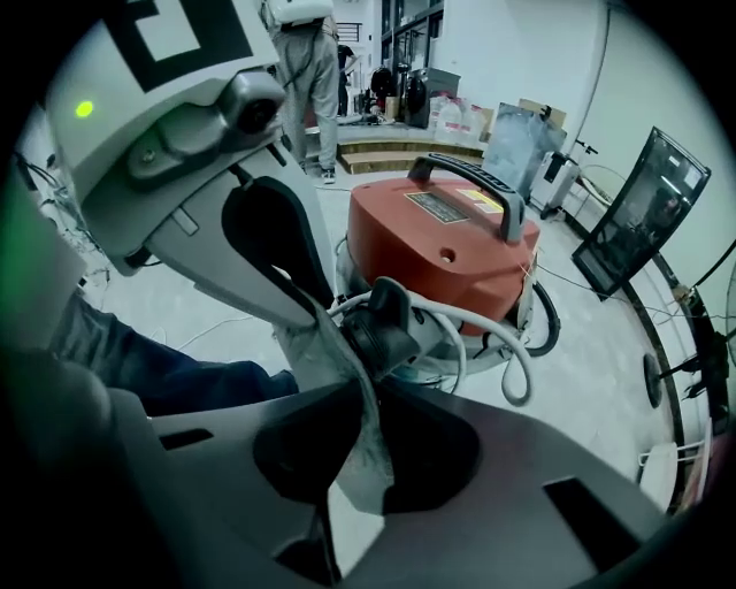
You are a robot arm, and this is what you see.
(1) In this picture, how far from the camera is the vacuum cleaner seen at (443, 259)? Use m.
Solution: 0.111 m
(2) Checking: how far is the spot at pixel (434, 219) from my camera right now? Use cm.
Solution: 13.8 cm
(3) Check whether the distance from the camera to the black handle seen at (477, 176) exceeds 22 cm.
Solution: no
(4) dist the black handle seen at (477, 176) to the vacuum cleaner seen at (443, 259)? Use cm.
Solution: 9.7 cm
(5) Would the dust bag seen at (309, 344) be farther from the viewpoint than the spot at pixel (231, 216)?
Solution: yes
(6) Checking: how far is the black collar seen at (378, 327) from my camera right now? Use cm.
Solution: 12.9 cm
